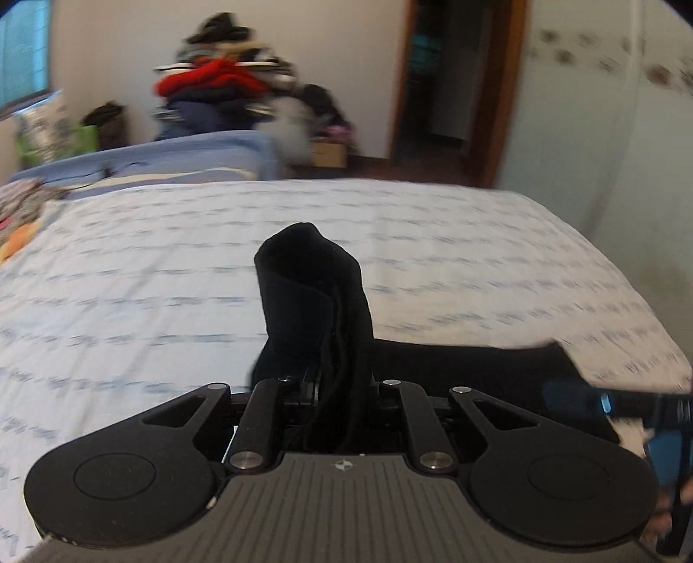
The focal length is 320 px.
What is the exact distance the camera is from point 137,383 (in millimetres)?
281

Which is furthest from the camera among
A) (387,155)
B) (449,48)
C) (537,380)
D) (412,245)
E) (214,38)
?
(449,48)

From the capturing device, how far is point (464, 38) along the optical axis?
281.7 centimetres

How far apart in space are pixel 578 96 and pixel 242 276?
130.9 centimetres

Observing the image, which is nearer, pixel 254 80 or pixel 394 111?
pixel 254 80

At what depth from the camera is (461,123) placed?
3430 millimetres

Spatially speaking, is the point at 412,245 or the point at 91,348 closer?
the point at 91,348

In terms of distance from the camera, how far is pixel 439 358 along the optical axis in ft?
1.070

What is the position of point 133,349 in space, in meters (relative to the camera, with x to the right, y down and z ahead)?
(-0.239, 0.066, 0.311)

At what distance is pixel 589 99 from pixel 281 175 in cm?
118.0

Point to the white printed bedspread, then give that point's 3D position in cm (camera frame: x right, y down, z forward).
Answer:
(130, 269), at (-32.4, -3.5, 42.0)

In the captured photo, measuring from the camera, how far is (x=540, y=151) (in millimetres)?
1131

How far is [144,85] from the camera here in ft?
6.080

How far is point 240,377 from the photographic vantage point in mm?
306

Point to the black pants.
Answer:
[316, 295]

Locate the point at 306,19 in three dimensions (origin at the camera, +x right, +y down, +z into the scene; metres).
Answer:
(-0.262, -1.986, 1.740)

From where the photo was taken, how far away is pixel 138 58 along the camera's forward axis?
66.45 inches

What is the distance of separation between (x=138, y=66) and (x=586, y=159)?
297.9 centimetres

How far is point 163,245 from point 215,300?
0.183 m
